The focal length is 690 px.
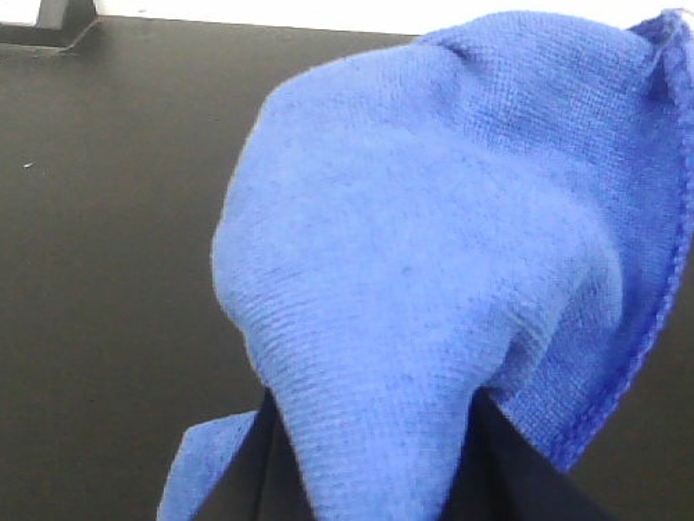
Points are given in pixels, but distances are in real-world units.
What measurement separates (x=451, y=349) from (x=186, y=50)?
76.2 centimetres

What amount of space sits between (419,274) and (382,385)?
19mm

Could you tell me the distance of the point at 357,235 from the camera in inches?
4.05

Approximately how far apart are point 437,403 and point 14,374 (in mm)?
431

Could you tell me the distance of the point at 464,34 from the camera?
0.123 meters

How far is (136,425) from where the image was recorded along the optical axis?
1.393 feet

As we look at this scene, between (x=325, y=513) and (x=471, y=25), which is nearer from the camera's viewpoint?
(x=325, y=513)

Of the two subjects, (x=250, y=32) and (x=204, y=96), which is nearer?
(x=204, y=96)

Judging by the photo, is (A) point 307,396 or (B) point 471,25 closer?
(A) point 307,396

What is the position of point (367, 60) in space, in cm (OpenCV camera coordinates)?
(0.4, -3.6, 12.2)

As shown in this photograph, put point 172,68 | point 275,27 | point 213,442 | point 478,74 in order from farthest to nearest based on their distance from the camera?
point 275,27 → point 172,68 → point 213,442 → point 478,74

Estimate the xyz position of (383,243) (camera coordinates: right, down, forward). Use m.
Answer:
(0.006, -0.003, 0.103)

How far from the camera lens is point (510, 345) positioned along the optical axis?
0.351 feet

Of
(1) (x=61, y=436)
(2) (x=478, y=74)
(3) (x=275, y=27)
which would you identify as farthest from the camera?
(3) (x=275, y=27)

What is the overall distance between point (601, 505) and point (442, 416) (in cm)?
34.0

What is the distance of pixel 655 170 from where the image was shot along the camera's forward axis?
13.0 centimetres

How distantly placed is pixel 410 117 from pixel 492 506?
0.206 ft

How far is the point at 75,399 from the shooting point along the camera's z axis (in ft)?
1.442

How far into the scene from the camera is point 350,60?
0.125 meters

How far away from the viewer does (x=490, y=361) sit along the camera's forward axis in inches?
3.94

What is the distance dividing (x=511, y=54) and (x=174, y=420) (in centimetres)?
36.1

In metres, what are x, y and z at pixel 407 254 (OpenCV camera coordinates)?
(0.009, -0.001, 0.102)

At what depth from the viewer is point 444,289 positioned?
0.100 metres
